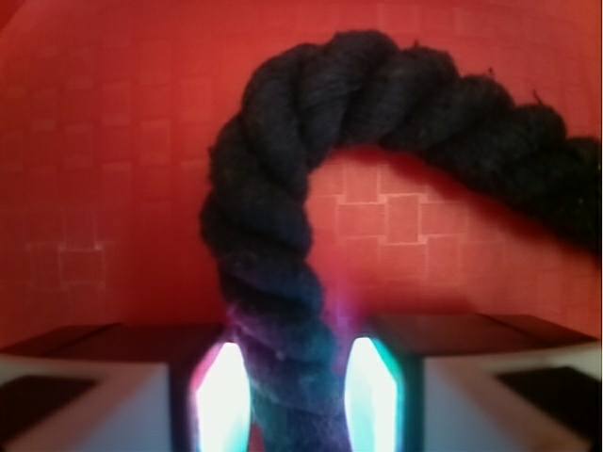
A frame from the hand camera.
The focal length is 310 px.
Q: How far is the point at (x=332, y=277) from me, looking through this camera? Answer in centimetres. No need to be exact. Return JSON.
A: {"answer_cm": 7}
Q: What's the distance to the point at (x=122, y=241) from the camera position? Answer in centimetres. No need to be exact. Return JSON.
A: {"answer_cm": 7}
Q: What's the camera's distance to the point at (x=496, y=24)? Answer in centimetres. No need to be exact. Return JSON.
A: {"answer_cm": 6}
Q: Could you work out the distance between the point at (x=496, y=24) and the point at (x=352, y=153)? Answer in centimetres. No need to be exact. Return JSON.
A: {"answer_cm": 4}
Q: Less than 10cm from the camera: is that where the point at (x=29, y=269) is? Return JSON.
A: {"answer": true}
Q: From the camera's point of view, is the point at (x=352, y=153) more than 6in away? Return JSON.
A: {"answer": false}
